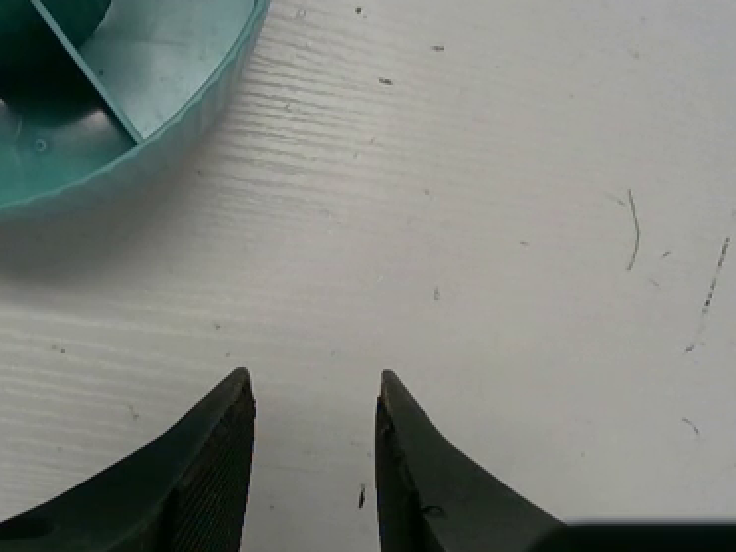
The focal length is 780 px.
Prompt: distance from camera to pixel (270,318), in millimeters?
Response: 258 mm

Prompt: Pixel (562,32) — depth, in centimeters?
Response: 27.7 cm

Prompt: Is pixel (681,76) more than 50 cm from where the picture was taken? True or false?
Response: false

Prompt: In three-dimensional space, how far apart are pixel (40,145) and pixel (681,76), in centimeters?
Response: 22.1 cm

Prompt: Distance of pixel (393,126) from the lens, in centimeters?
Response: 26.5 cm

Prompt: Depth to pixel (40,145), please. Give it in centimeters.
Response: 22.5 cm

